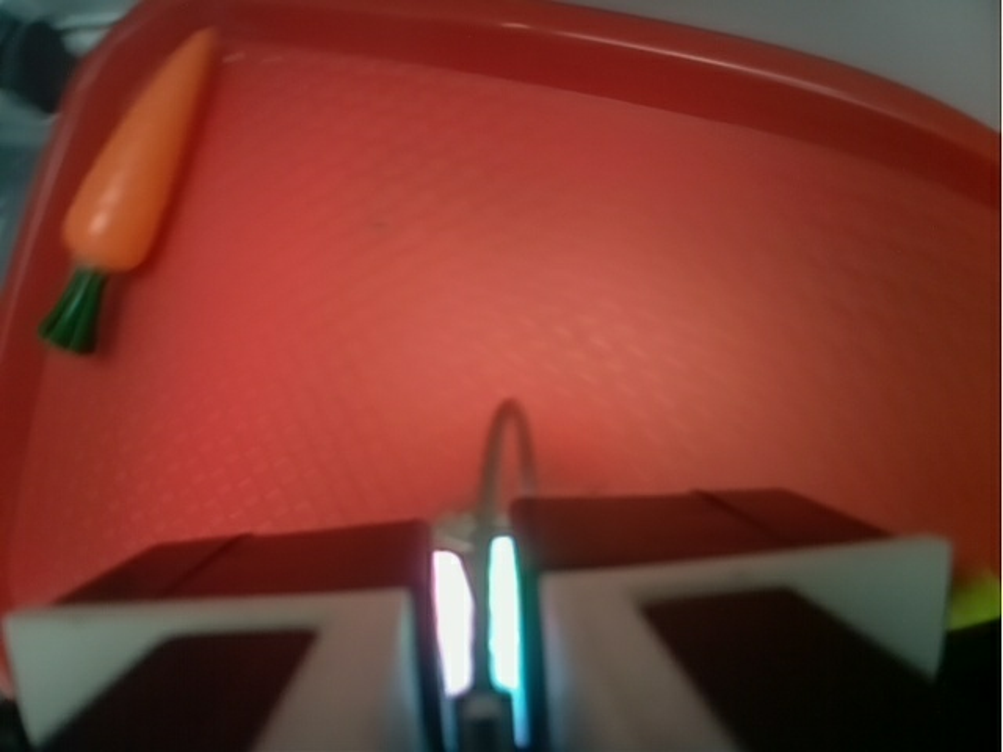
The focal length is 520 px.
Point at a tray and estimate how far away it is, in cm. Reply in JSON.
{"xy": [549, 267], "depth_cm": 15.9}
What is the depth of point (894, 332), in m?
0.14
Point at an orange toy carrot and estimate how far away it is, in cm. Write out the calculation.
Position in the image: (133, 173)
Edge pixels: (92, 167), (167, 205)
Size in pixels = sqrt((167 - 92)^2 + (205 - 167)^2) = 84 px
True size: about 2.8 cm
Depth = focal length * true size / size in pixels = 520 * 2.8 / 84 = 17.3 cm
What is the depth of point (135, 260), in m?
0.18
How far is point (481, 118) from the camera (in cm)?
16.5
